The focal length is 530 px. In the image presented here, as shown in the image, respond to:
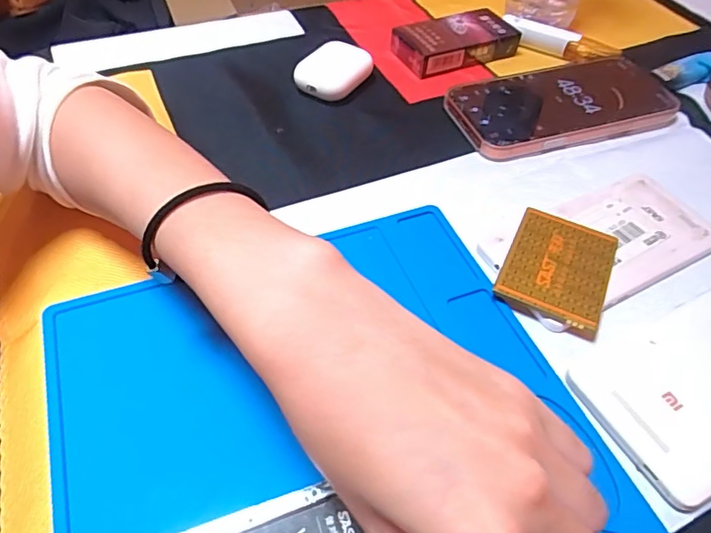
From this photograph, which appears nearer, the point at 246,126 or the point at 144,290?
the point at 144,290

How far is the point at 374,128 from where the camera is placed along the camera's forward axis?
1.279 ft

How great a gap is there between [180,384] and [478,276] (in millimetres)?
169

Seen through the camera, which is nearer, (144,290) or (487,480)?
(487,480)

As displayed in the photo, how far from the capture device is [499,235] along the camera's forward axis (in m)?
0.315

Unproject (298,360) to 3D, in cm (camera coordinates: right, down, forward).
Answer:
(-1.7, 2.9, 16.2)

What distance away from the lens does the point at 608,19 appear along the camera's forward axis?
1.680ft

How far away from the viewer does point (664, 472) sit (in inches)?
9.05

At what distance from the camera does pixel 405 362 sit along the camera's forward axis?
166 mm

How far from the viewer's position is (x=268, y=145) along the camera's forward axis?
0.370 meters

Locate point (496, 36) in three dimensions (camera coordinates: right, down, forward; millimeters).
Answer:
(119, -194, 449)

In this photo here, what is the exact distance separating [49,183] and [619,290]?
31.6cm

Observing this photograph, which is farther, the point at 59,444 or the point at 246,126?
the point at 246,126

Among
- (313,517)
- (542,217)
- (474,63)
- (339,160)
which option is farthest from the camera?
(474,63)

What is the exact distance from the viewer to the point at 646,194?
1.142 feet

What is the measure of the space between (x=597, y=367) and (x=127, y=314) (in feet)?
0.790

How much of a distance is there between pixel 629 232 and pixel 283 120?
9.57 inches

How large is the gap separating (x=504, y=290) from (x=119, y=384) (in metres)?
0.201

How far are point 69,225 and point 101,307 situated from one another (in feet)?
0.234

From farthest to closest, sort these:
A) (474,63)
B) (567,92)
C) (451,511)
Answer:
(474,63), (567,92), (451,511)

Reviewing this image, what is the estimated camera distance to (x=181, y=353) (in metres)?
0.266

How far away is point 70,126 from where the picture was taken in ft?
0.858

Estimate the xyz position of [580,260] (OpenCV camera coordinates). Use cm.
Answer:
(12.7, -0.3, 30.0)
